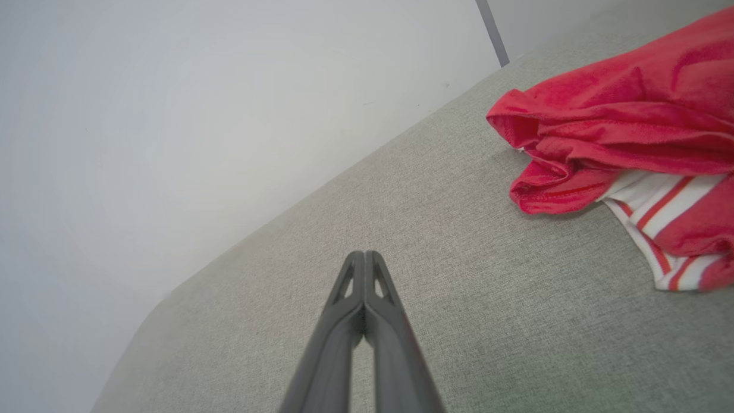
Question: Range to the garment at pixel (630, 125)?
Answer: Somewhere near 0.151 m.

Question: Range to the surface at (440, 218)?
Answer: Somewhere near 0.248 m.

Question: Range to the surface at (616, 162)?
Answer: Somewhere near 0.153 m.

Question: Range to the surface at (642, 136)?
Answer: Somewhere near 0.143 m.

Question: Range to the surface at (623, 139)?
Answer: Somewhere near 0.150 m.

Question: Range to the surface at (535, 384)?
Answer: Somewhere near 0.143 m.

